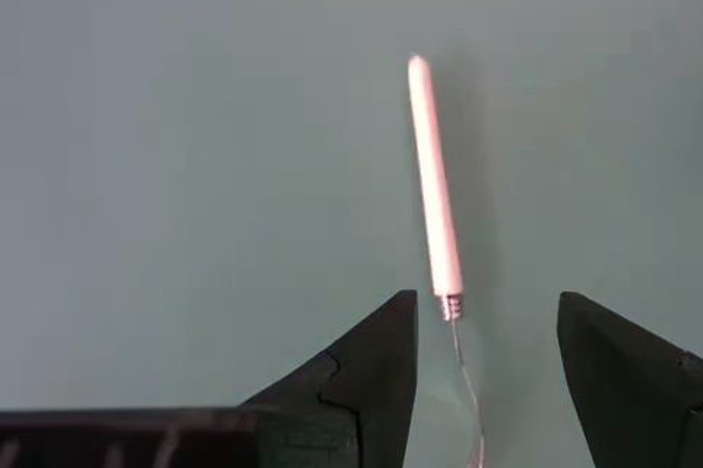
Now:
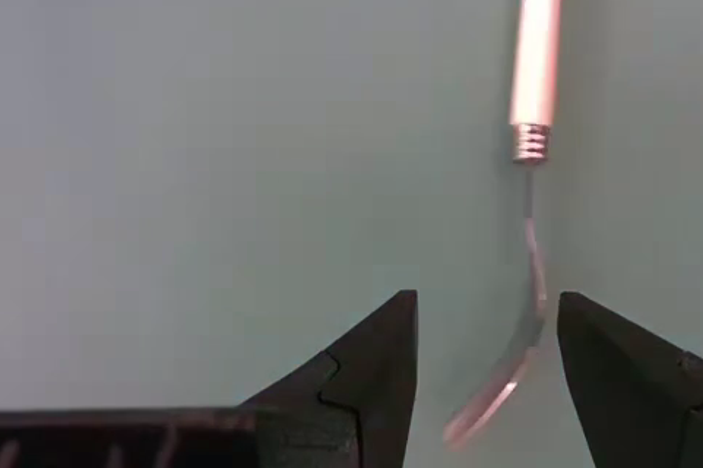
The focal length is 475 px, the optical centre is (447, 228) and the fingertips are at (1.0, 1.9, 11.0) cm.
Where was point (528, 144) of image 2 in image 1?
[448, 308]
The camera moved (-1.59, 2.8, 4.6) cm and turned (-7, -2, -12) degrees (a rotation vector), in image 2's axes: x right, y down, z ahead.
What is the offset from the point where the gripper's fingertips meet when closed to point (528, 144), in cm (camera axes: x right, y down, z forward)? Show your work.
Match in image 1: (448, 308)
Lens distortion: small
Corrected for the turn = (448, 308) rotated by (7, 2, 12) degrees = (454, 250)
Disparity in y = 250 - 144 = 106 px
Pixels from centre = 250 - 228 = 22 px
Depth = (focal length * move down - pixels from centre * move ahead) / disparity = (475 * 2.8 - 22 * 4.6) / 106 = (1330 - 101.2) / 106 = 1228.8 / 106 = 11.6 cm
Right of the camera = (x - centre x) * depth / focal length = (528 - 447) * 11.6 / 475 = 2.0 cm
Down from the camera = (y - centre y) * depth / focal length = (144 - 228) * 11.6 / 475 = -2.1 cm
From the fingertips = (right, down, depth) - fingertips = (2.0, -2.1, 11.6) - (1.0, 1.9, 11.0) = (1.0, -4.0, 0.6) cm
If I closed now, would that point be between the fingertips? no
